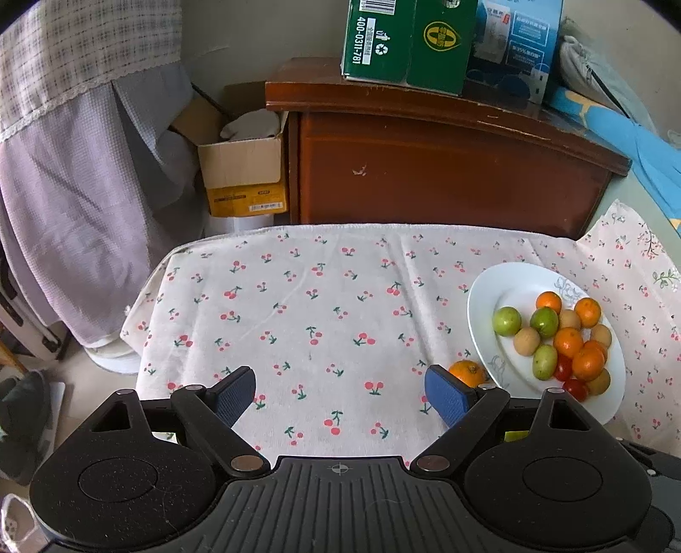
Q1. Okay, the point at 170,199 versus the point at 165,487: which one's closer to the camera?
A1. point at 165,487

Q2. How far apart, point to point, are the point at 170,199 and the point at 83,344? Measure in mm. No need to be exact.
A2. 300

Q3. Compute the norm of the vector from the point at 165,487 to the point at 212,428. Measure in mm. No need to be exact.
A3. 27

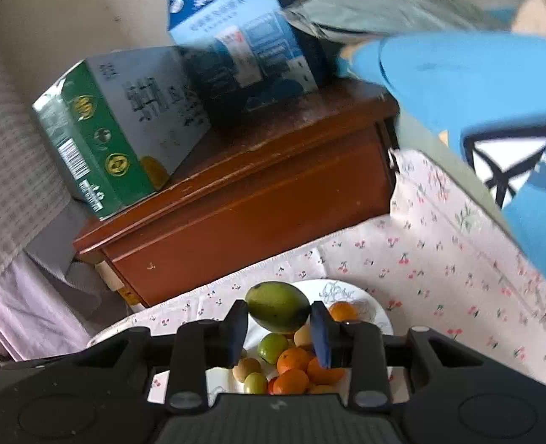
Q4. Okay, the point at 84,94 versus the point at 170,7: which one's closer to the camera?
A4. point at 84,94

Q5. How far apart, point to point, are the point at 481,181 and the point at 170,7? Measure in mm. No need to be exact.
A5. 635

Q6. Compute the norm of the vector from the point at 373,278 to the point at 84,94. Measure in mm. No need to be exact.
A6. 410

